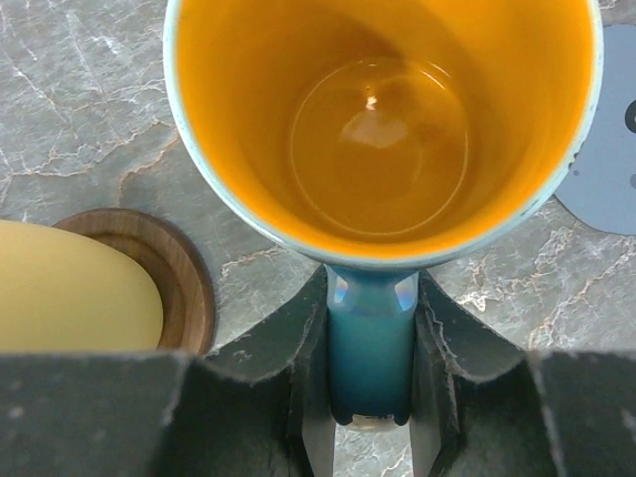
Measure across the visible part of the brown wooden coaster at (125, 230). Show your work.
Physical size ≈ 7.4 cm
Edge pixels: (101, 209), (213, 339)
Size in the image = sqrt((213 - 101)^2 + (339 - 209)^2) = 172 px
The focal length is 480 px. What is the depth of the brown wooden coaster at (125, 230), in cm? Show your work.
Distance = focal length * physical size / size in the image = 480 * 7.4 / 172 = 20.7 cm
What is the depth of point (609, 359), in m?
0.034
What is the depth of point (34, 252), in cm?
13.4
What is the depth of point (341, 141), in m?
0.150
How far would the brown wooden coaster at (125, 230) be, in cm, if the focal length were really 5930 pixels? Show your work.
Distance = focal length * physical size / size in the image = 5930 * 7.4 / 172 = 255.1 cm
